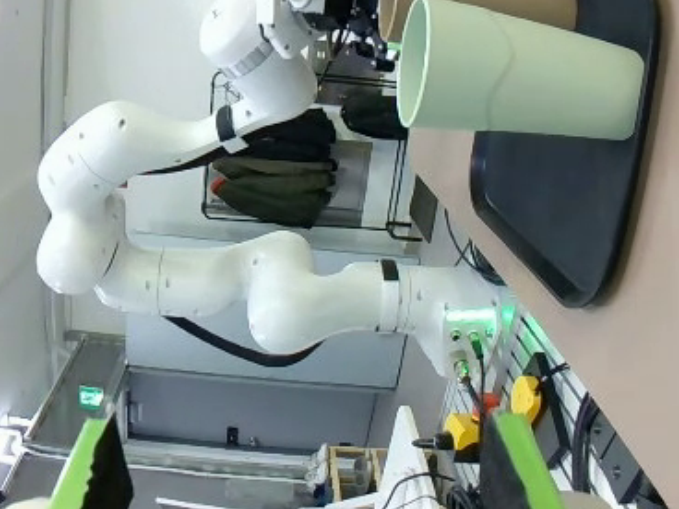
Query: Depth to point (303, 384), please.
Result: 4994 mm
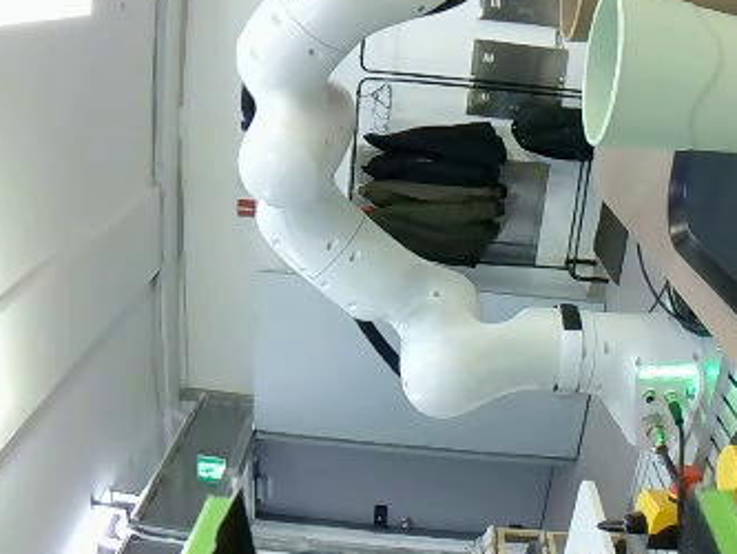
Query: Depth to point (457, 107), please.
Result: 4372 mm
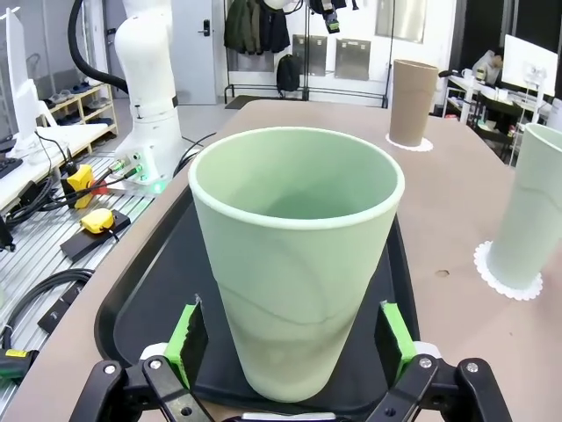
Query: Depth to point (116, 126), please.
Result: 2934 mm
